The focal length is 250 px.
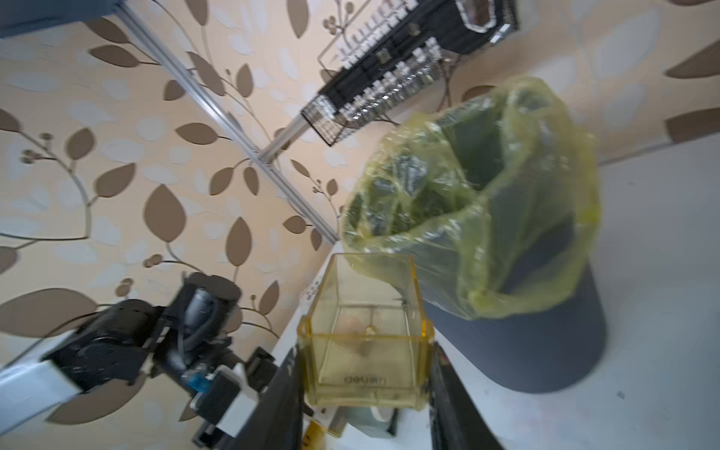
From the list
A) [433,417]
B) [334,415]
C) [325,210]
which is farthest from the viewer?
[325,210]

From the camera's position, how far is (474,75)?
0.489 metres

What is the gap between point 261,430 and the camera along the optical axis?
0.060 meters

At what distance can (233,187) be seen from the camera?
2.881 ft

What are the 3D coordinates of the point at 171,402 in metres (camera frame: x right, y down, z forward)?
(-0.503, 0.437, 0.648)

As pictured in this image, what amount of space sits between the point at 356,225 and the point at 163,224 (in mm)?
706

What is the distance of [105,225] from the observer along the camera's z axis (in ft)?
2.114

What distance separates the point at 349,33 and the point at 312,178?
45.4 centimetres

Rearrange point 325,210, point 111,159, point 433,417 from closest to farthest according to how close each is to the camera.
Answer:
point 433,417, point 111,159, point 325,210

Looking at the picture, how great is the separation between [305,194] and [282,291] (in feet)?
1.150

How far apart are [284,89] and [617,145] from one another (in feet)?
2.533

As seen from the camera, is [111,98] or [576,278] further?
[111,98]

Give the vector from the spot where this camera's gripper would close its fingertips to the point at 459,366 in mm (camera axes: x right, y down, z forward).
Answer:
(146, 163, 302)

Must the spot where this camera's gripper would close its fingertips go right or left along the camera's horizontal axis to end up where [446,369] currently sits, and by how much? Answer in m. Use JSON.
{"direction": "right", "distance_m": 0.024}

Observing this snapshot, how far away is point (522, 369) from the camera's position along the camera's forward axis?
0.933 ft

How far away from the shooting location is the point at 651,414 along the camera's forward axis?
0.246 metres

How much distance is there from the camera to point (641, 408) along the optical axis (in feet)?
0.828

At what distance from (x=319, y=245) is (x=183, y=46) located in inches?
30.21

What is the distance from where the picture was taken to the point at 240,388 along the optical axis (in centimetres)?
24.4

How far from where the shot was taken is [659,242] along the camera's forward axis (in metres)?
0.332

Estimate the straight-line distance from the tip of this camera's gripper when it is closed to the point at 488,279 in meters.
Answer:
0.125

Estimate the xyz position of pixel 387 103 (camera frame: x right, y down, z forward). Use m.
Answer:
(0.036, -0.186, 0.429)

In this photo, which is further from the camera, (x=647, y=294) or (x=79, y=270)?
(x=79, y=270)

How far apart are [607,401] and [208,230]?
93.6 centimetres

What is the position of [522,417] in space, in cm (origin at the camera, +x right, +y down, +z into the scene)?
(19.1, 22.4, 30.7)

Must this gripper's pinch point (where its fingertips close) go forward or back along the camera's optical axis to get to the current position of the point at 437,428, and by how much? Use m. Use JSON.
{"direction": "back", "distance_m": 0.024}

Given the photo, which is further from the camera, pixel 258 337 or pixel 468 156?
pixel 258 337
